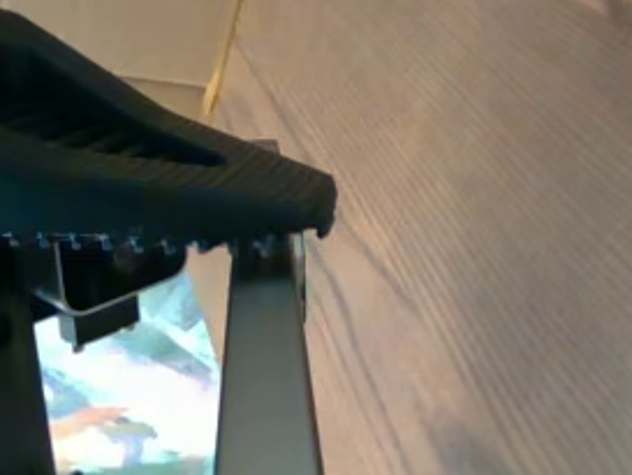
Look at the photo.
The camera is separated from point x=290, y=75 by 61 centimeters.
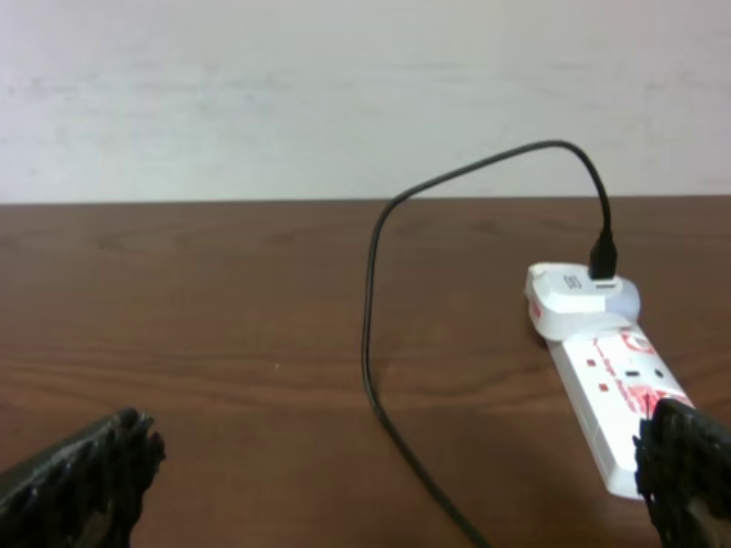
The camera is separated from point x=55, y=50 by 55 centimeters.
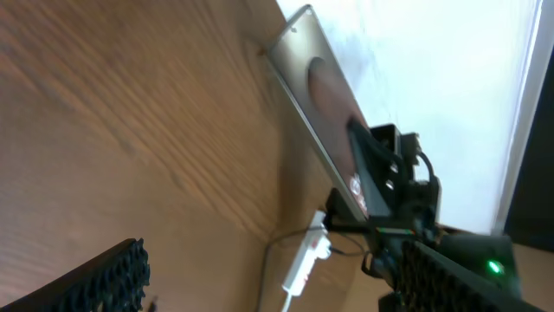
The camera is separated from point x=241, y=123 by 47 centimeters.
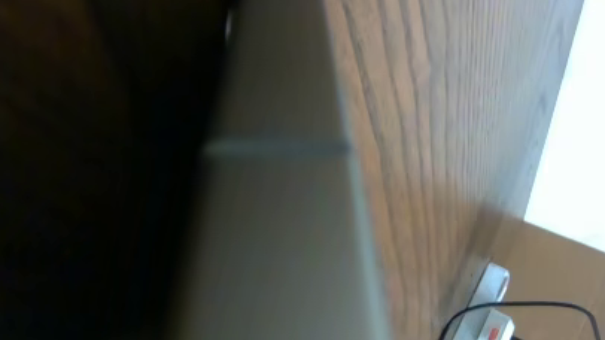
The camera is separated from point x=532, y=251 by 106 centimeters.
